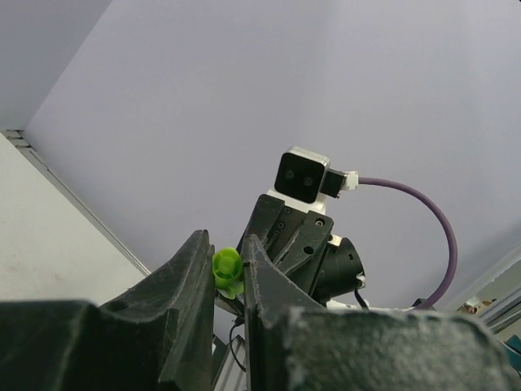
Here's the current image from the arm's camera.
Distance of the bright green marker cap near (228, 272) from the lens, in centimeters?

12.2 centimeters, roughly.

